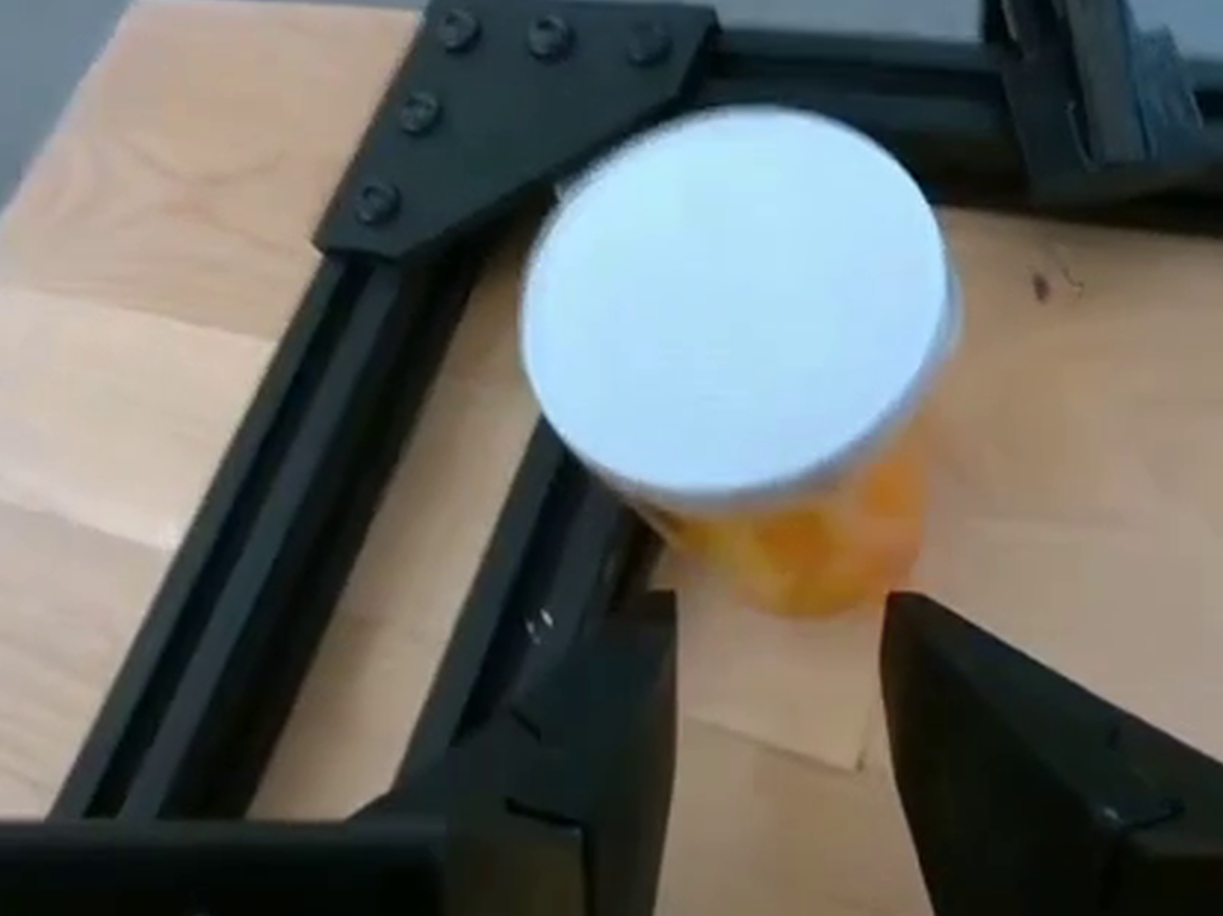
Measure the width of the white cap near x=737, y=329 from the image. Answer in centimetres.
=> About 4.4 centimetres
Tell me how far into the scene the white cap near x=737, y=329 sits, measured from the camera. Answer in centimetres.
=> About 9.7 centimetres
